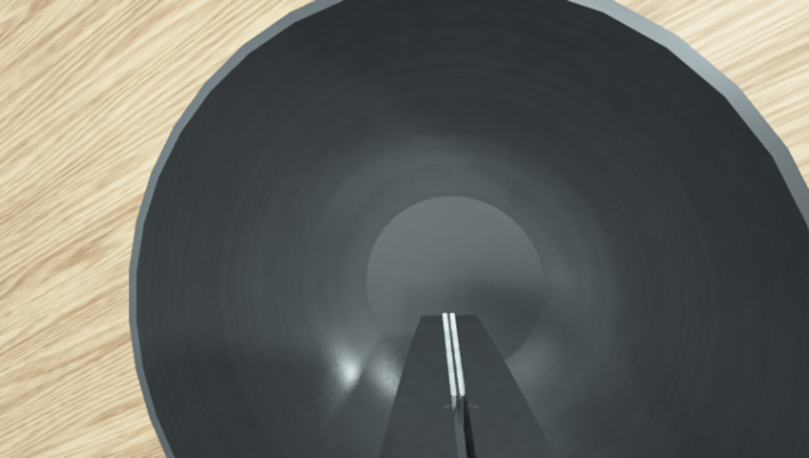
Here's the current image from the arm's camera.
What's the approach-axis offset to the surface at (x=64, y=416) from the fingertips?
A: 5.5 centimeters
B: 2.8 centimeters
A
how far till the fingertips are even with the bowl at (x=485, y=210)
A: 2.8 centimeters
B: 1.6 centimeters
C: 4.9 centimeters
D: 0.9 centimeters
C
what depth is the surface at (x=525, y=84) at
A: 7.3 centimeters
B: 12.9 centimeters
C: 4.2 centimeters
B
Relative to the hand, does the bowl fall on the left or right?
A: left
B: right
B
